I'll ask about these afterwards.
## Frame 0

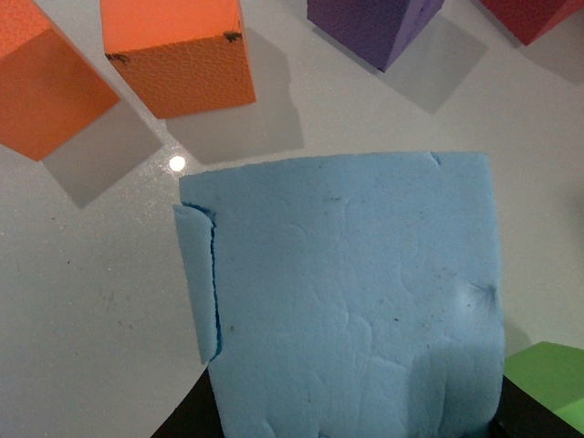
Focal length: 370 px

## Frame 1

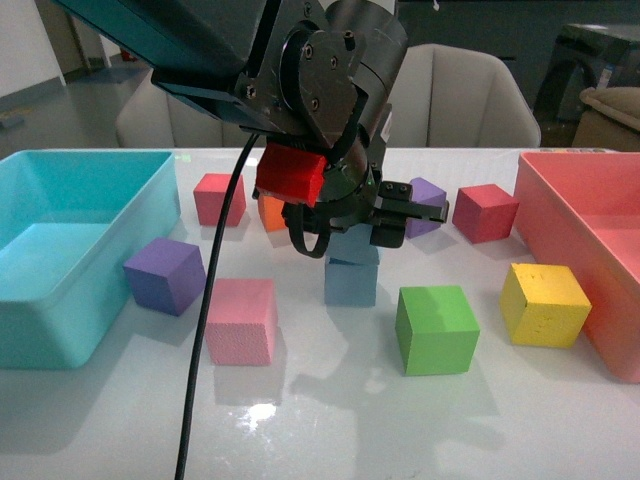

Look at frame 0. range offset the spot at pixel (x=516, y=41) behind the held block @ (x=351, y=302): 164 mm
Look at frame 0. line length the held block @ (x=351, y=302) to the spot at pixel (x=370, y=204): 17 mm
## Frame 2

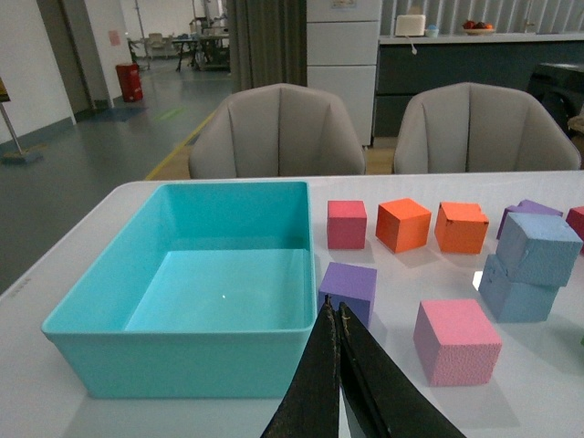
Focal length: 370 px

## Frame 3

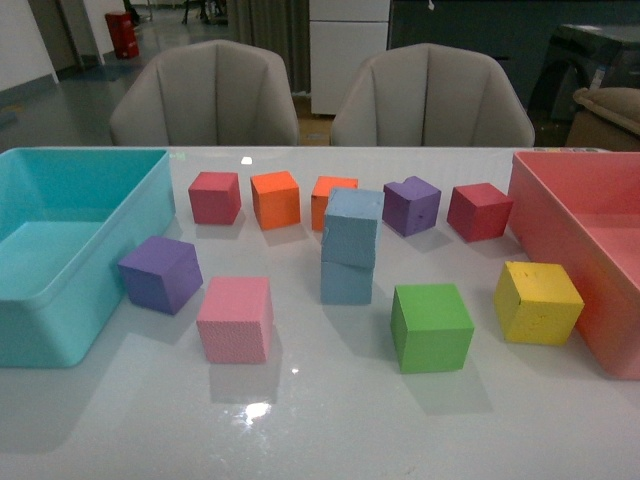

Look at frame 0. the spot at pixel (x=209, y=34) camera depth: 156 mm
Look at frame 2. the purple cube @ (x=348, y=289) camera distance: 404 mm
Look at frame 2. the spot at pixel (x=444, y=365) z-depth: 347 mm
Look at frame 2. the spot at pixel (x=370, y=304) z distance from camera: 401 mm
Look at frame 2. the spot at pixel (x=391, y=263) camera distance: 556 mm
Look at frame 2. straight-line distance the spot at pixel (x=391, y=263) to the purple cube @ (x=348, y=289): 177 mm
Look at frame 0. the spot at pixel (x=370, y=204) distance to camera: 64 mm
